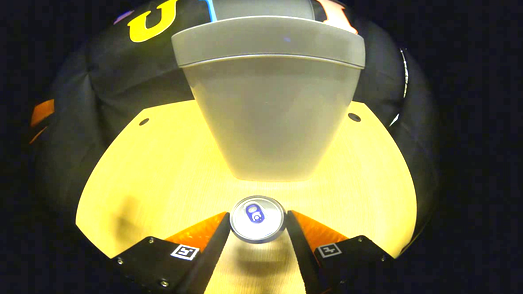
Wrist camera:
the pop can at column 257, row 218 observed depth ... 11.4 cm
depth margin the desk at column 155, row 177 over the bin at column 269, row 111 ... 12.6 cm
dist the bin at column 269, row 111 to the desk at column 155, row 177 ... 31.8 cm
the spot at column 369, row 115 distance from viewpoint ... 44.8 cm
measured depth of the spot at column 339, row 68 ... 9.6 cm
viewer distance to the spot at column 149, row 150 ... 33.5 cm
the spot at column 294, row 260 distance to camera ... 15.2 cm
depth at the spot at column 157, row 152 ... 33.0 cm
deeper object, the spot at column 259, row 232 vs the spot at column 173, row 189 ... The spot at column 173, row 189
